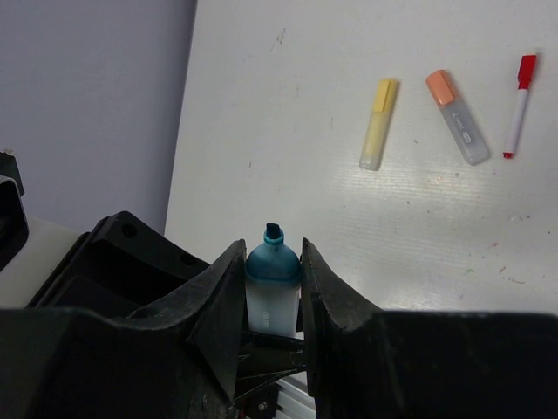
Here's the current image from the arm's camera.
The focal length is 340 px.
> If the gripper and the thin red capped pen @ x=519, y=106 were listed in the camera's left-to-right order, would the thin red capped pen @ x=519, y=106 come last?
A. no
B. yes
B.
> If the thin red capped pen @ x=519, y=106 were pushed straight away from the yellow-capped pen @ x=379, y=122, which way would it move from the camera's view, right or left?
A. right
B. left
A.
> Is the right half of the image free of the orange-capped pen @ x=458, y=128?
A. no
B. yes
A.
